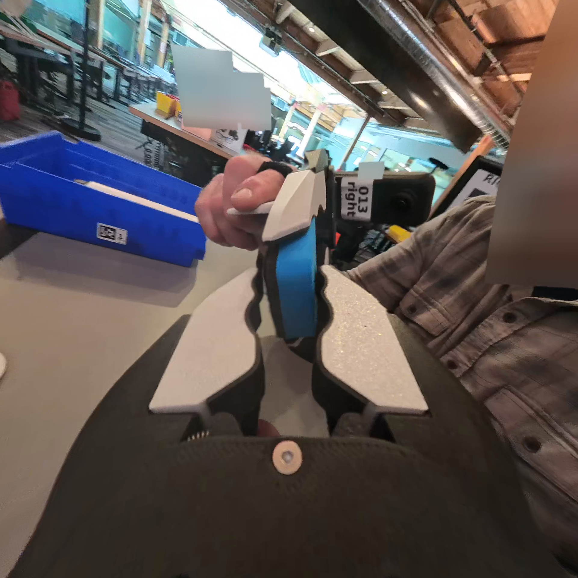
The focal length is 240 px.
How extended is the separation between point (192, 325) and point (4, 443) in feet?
0.797

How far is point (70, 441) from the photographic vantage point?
0.691 ft

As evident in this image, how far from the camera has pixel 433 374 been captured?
70mm

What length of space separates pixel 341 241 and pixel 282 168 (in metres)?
2.591

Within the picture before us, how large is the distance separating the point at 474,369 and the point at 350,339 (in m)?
0.326

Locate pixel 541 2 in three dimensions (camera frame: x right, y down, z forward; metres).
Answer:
(2.617, -2.977, 2.506)

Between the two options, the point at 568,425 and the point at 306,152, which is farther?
the point at 568,425

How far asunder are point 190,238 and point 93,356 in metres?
0.237

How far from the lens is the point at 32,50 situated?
223.1cm

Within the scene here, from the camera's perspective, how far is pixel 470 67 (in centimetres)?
367.5

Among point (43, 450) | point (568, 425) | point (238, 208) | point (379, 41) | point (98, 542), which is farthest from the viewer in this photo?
point (379, 41)

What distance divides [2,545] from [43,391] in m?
0.109

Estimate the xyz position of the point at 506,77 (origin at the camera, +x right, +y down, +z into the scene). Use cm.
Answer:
(310.6, -303.0, 345.1)

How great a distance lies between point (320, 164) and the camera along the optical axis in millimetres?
156

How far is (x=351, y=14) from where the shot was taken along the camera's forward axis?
3157 mm

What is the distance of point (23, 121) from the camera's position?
2404mm

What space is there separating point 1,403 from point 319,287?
294 mm

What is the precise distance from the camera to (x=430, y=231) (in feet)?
1.317

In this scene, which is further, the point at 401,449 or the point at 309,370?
the point at 309,370

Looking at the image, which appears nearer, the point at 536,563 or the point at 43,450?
the point at 536,563

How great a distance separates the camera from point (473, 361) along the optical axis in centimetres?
31.3

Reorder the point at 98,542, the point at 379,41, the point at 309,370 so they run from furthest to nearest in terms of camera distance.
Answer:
the point at 379,41 → the point at 309,370 → the point at 98,542

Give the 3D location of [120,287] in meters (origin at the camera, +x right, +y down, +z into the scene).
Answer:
(-0.255, -0.003, 0.367)
